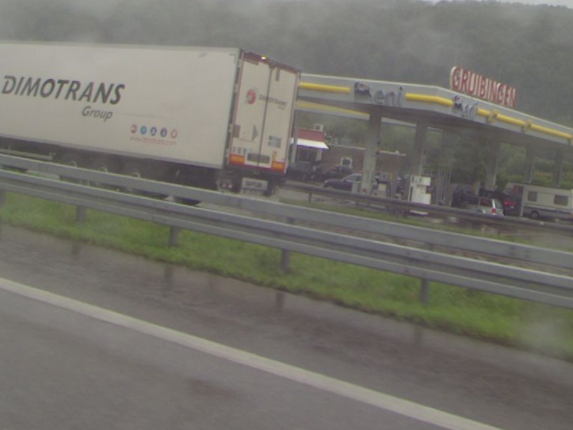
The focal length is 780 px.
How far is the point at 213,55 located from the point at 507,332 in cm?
1370

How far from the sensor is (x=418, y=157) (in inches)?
1716

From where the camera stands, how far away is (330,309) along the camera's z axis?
8789mm

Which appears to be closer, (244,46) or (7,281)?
(7,281)

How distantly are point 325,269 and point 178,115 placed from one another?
9658 millimetres

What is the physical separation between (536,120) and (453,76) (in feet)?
32.1

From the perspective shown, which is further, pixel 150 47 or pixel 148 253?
pixel 150 47

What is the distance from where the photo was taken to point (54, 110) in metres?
23.5

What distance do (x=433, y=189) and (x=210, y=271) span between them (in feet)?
113

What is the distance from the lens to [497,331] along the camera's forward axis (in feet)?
25.7

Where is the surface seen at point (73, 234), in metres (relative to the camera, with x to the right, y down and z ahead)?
(-3.01, 0.25, 11.47)

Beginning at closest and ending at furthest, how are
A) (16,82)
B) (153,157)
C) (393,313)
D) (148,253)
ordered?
(393,313) < (148,253) < (153,157) < (16,82)

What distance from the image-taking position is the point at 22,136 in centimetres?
2422

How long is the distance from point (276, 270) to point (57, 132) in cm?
1516

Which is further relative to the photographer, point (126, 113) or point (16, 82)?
point (16, 82)

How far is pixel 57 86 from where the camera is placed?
76.7 ft

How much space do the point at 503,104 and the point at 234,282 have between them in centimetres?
3518

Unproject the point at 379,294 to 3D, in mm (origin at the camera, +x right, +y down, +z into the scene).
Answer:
(1080, 883, 9024)

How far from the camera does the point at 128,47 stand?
71.3 ft

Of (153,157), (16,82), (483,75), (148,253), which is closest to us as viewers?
(148,253)

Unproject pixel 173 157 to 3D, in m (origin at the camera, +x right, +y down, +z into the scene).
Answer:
(-2.89, -1.46, 20.59)

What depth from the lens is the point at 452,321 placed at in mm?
8087

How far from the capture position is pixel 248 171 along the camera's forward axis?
20.0m
